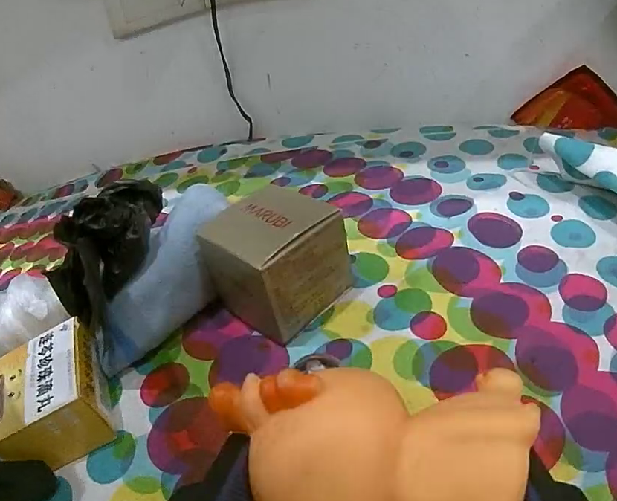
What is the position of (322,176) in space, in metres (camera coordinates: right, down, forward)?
(0.008, -0.048, 0.295)

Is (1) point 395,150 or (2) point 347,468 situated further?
(1) point 395,150

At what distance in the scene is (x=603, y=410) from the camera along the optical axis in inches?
4.95

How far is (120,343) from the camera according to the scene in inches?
7.29

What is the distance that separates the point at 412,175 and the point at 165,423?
0.650 ft

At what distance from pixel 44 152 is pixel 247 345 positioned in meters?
0.356

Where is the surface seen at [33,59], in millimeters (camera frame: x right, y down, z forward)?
(-259, -184, 342)

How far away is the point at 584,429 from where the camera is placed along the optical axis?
0.123 metres

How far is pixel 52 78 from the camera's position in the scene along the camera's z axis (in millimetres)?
353

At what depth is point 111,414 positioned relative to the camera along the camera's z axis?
16.9 cm

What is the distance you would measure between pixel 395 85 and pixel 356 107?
34 mm

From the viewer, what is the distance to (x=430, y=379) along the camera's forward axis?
0.155 metres

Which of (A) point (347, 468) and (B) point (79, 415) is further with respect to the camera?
(B) point (79, 415)

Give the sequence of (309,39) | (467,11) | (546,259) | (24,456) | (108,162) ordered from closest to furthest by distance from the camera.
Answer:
(24,456)
(546,259)
(467,11)
(309,39)
(108,162)

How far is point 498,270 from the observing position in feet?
0.632

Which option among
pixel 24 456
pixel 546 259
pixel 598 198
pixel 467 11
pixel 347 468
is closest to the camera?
pixel 347 468

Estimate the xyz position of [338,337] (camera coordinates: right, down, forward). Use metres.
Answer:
(0.012, 0.035, 0.181)

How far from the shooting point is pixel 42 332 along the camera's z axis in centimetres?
19.0

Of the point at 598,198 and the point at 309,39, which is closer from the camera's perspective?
the point at 598,198

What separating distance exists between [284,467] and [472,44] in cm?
30.5

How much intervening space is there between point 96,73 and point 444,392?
1.213ft

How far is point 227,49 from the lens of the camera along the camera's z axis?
12.78 inches

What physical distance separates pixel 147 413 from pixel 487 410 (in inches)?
5.35
